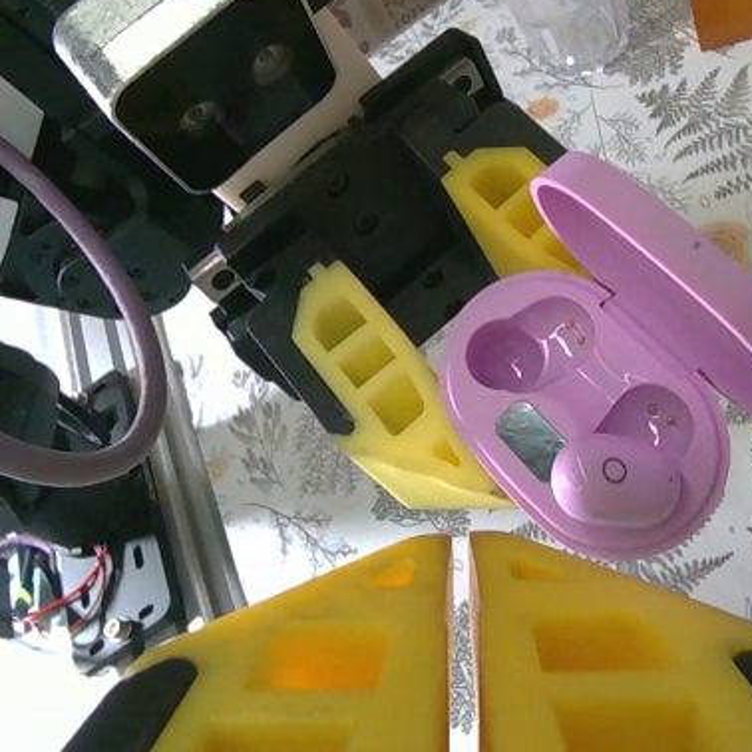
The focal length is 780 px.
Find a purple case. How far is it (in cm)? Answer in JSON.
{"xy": [585, 375], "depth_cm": 14.5}
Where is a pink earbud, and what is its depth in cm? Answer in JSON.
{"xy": [611, 482], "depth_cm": 13.2}
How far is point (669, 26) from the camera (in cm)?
52.9
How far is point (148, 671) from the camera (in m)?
0.062
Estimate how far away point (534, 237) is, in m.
0.168
